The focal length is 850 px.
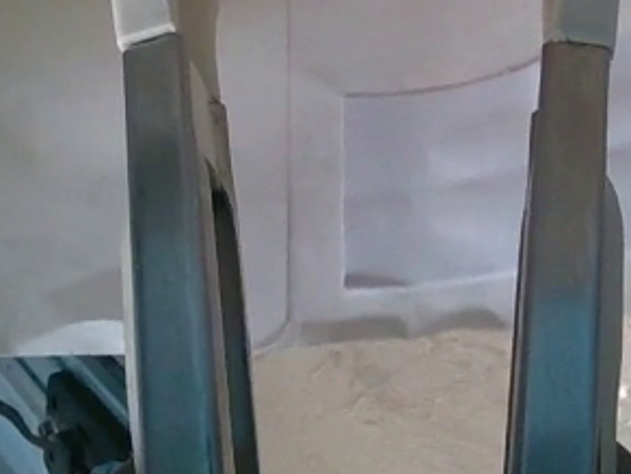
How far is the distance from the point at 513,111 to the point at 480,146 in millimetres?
14

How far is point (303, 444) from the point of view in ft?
1.09

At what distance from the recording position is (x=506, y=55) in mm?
225

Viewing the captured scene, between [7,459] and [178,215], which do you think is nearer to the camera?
[178,215]

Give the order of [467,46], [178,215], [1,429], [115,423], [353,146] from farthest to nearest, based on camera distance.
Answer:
[1,429]
[115,423]
[353,146]
[467,46]
[178,215]

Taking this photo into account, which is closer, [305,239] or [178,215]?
[178,215]

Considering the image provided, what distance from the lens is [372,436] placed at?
0.987ft

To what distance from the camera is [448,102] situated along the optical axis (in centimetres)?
23.7

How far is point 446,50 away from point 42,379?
1.219 ft

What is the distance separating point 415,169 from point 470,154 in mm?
18

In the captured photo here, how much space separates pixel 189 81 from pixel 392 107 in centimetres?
16.3

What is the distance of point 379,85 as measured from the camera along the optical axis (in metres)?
0.24

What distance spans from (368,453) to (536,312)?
23.7 cm

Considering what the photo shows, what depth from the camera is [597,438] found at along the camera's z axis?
7.5 cm

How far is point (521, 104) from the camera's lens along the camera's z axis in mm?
226

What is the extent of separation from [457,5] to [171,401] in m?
0.17

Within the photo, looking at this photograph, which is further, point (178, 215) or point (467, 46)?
point (467, 46)

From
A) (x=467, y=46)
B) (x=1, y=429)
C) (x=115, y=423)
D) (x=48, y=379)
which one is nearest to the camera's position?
(x=467, y=46)

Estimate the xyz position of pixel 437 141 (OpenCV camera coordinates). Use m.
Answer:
(0.035, -0.027, 0.242)

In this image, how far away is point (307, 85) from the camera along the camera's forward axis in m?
0.25

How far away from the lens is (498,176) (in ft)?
0.77

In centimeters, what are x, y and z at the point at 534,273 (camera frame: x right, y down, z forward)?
(2.1, 0.3, 7.9)

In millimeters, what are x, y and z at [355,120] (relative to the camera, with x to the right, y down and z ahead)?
(12, -35, 251)
